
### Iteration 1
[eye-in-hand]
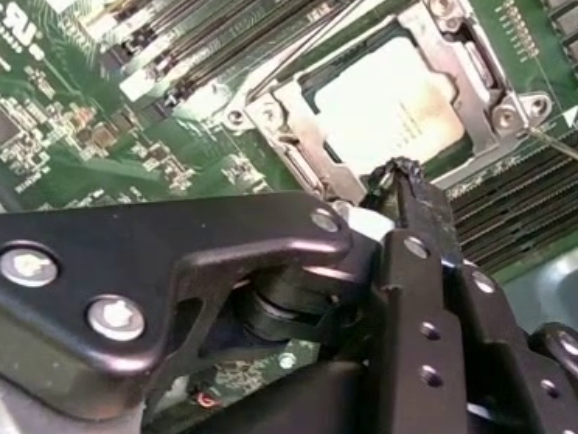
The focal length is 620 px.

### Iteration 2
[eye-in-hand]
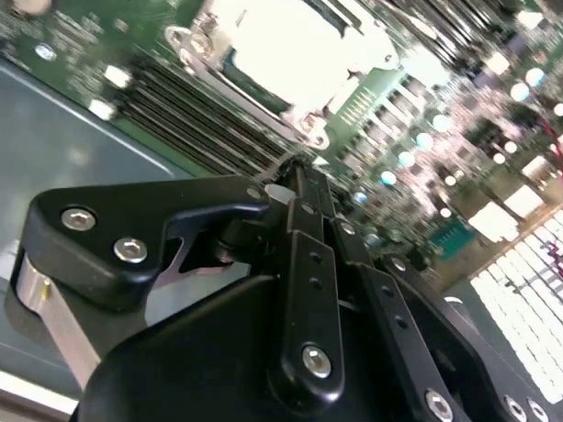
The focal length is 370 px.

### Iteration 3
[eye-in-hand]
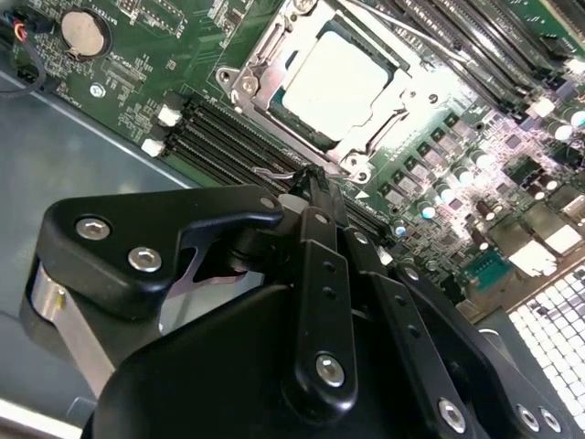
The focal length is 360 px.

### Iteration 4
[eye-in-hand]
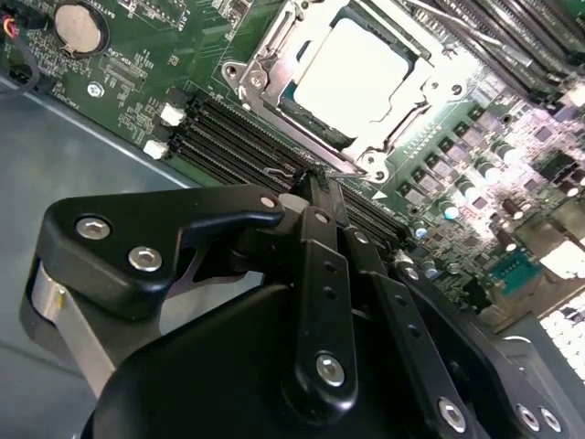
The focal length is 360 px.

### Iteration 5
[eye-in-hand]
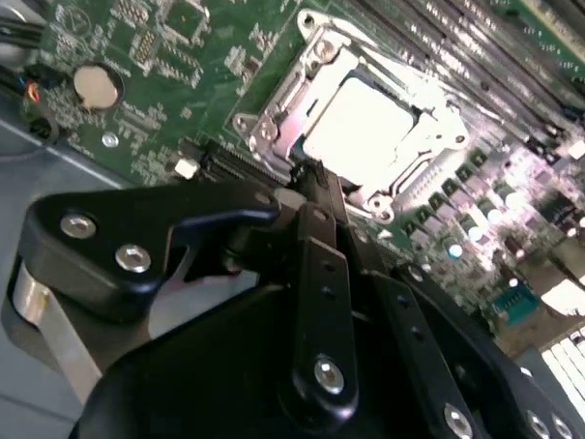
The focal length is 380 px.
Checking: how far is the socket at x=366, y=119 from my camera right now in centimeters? 18.1
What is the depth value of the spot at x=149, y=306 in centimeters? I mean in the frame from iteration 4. 7.4
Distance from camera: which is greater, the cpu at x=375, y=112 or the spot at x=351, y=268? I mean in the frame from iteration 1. cpu at x=375, y=112
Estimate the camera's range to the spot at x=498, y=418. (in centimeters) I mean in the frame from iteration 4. 8.0
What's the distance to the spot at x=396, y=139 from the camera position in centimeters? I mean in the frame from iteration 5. 18.7
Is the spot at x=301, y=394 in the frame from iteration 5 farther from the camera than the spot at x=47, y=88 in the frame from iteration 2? No
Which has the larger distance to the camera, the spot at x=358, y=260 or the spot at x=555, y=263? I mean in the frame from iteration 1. spot at x=555, y=263
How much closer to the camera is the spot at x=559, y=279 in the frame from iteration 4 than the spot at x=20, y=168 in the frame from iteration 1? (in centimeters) 4.4
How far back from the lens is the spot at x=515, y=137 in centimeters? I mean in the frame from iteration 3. 19.9
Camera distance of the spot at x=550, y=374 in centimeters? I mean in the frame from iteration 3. 18.2
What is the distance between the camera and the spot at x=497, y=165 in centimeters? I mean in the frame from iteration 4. 19.5
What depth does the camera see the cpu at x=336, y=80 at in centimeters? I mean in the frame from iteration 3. 17.9
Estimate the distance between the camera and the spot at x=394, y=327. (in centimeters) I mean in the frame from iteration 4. 8.4
